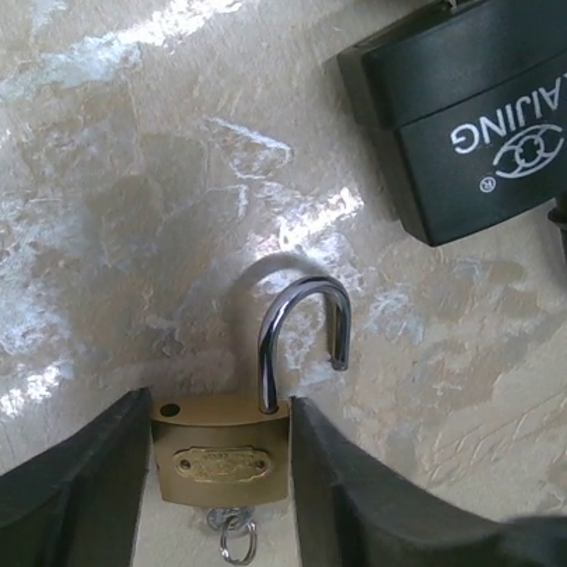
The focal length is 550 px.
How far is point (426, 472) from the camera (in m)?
0.181
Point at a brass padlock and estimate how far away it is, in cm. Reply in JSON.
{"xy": [219, 445], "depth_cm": 14.2}
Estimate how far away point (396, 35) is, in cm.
10.8
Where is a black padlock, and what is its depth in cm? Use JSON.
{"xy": [486, 98], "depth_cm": 11.2}
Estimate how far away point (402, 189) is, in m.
0.127
